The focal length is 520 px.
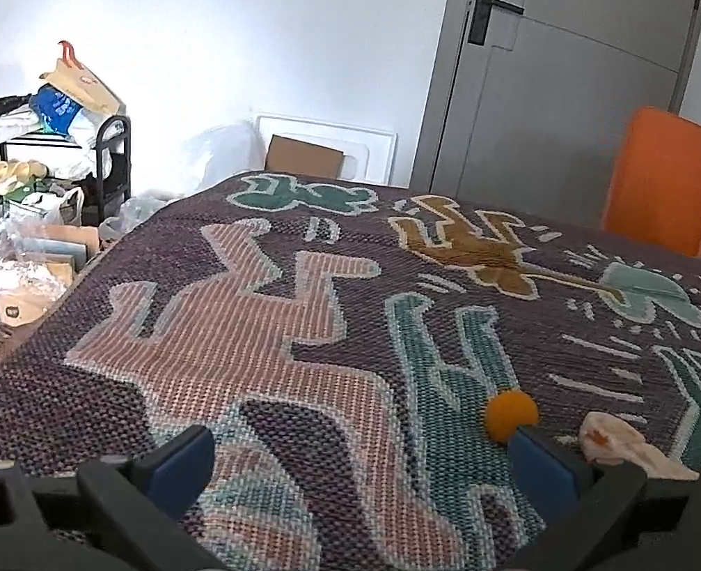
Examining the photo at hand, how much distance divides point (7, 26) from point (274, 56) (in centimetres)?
111.7

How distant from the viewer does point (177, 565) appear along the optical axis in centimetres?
6.1

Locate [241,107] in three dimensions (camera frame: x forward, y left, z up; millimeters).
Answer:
(1641, 367, 597)

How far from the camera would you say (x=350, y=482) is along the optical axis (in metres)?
0.20

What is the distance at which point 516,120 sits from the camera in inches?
62.95

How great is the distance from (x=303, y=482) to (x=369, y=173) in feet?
5.14

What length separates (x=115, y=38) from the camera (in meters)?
1.54

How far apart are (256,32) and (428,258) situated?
1.44m

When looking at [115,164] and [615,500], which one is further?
[115,164]

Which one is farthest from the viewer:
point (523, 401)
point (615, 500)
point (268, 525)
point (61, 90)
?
point (61, 90)

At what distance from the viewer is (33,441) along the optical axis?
0.583 feet

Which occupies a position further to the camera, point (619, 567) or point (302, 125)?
point (302, 125)

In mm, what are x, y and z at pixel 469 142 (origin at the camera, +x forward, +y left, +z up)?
(1647, -391, 476)

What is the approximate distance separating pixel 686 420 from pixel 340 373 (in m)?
0.21

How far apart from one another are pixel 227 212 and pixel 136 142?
154.2 cm

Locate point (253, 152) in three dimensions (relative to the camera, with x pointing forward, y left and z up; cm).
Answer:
(155.2, 30.2, 41.2)

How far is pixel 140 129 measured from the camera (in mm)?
1685

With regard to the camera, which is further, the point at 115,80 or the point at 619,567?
the point at 115,80

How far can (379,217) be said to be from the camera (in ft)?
1.43

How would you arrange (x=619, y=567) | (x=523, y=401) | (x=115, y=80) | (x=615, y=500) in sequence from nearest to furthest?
(x=619, y=567)
(x=615, y=500)
(x=523, y=401)
(x=115, y=80)

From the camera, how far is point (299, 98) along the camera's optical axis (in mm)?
1620

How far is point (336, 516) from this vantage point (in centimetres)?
17.9

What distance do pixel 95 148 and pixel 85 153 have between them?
43 millimetres
